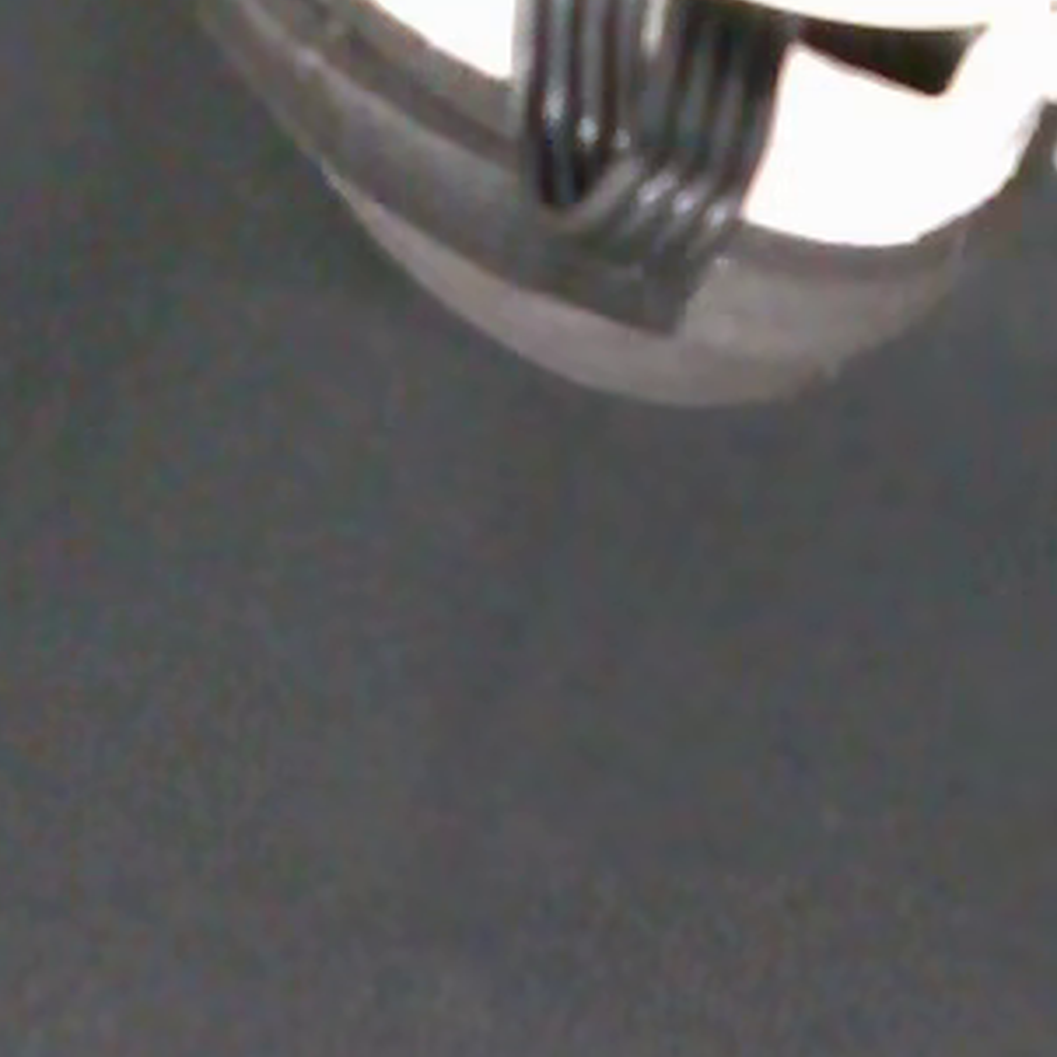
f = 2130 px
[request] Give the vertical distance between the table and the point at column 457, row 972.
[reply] 0 centimeters
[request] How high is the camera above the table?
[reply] 28 centimeters
